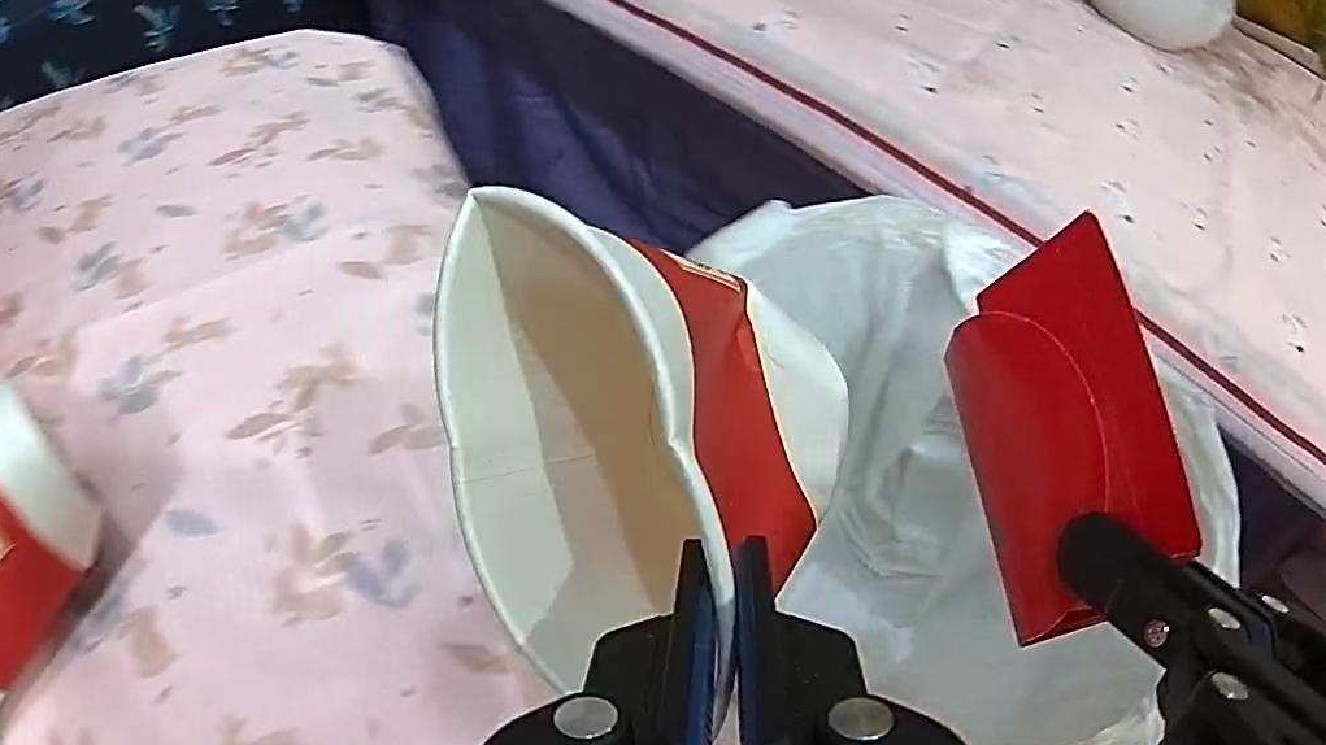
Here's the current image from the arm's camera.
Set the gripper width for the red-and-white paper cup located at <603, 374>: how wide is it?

Around 8 centimetres, I'd say.

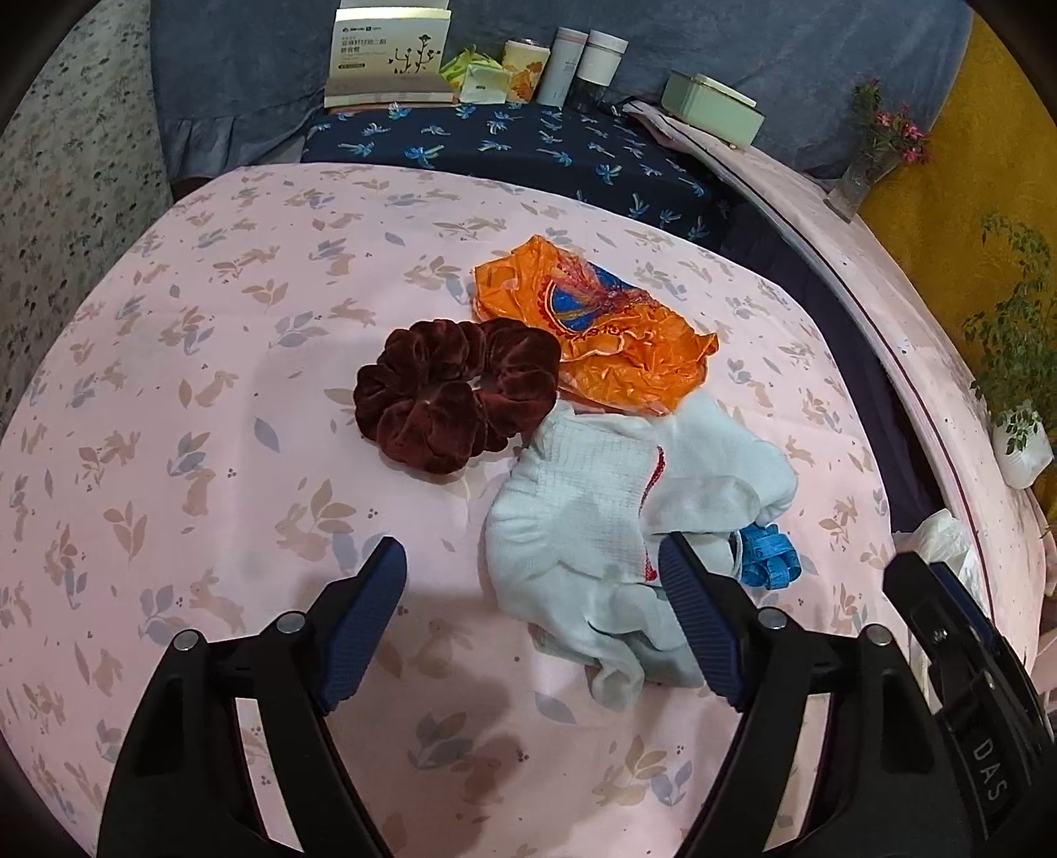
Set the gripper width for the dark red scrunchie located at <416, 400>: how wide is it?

Around 8 centimetres, I'd say.

